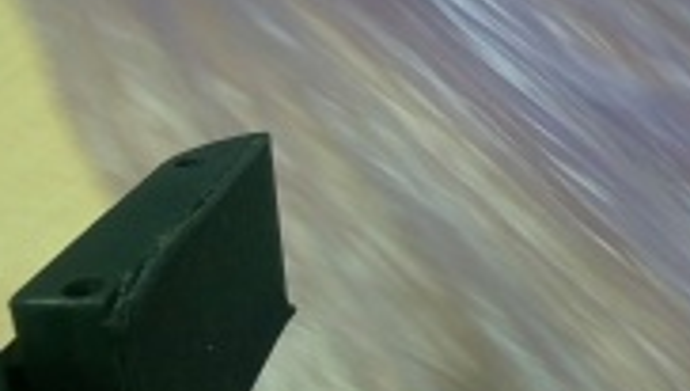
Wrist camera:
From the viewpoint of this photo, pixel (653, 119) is 15 cm away.
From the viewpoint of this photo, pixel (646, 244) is 14 cm away.
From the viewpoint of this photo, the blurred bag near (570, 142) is 15 cm away.
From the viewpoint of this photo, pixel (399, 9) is 18 cm away.
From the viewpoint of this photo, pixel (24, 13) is 19 cm away.
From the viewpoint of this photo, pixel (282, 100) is 17 cm away.
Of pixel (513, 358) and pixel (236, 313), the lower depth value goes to pixel (236, 313).
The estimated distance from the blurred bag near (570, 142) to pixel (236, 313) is 9 cm.
